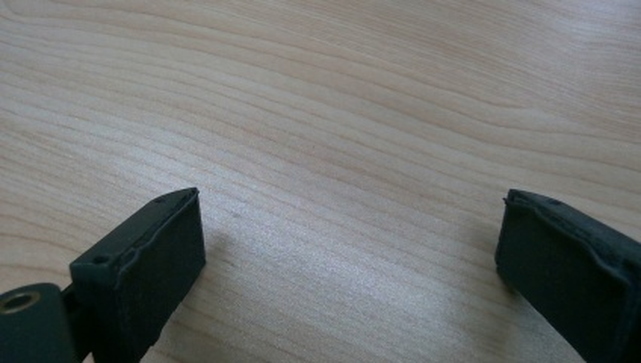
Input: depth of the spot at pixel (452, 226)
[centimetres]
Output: Close to 11cm.
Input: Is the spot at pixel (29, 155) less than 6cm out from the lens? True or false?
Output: false
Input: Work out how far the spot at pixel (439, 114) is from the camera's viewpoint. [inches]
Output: Roughly 5in from the viewpoint.
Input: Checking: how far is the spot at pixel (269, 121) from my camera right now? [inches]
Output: Approximately 5in.
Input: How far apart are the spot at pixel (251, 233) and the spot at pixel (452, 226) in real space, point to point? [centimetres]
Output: 7cm
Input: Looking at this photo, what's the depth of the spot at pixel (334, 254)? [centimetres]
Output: About 10cm.
